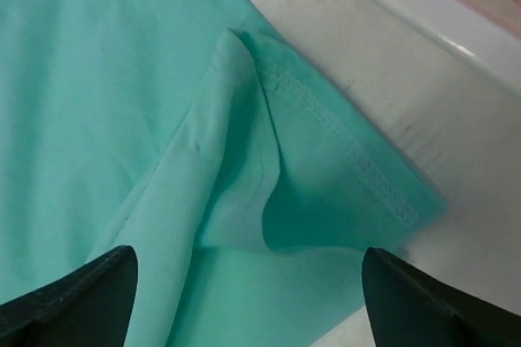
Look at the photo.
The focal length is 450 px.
how far is the teal cloth near column 94, row 98 off the gripper centerline, left or right? -> Left: 8.0 cm
How far to go forward till I'm level with the teal cloth near column 94, row 98? -> ~11.4 cm
